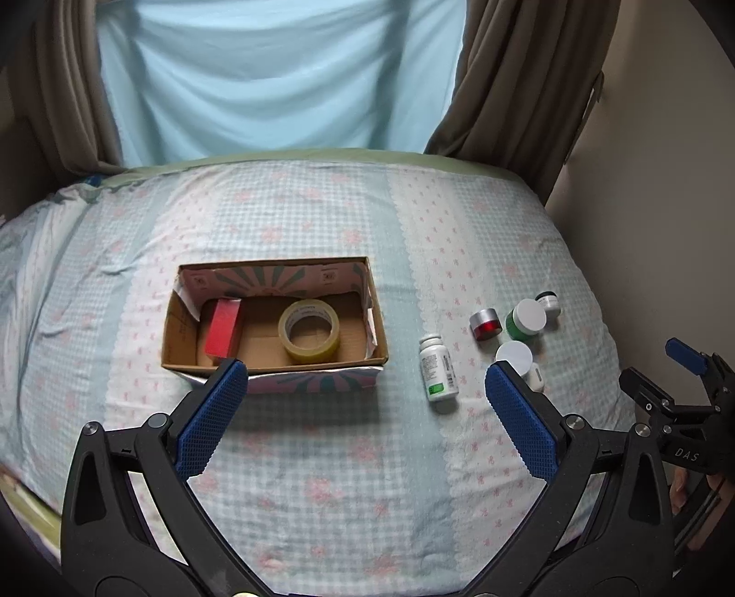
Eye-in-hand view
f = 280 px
Using pixel coordinates with the origin at the top-left corner, does the tape roll have a smaller x value than the white supplement bottle at 440,380?
[A] no [B] yes
Answer: [B] yes
If a tool must reach the white supplement bottle at 440,380 from the side facing the tape roll, is that left or right, from the camera's view?
[A] left [B] right
Answer: [A] left
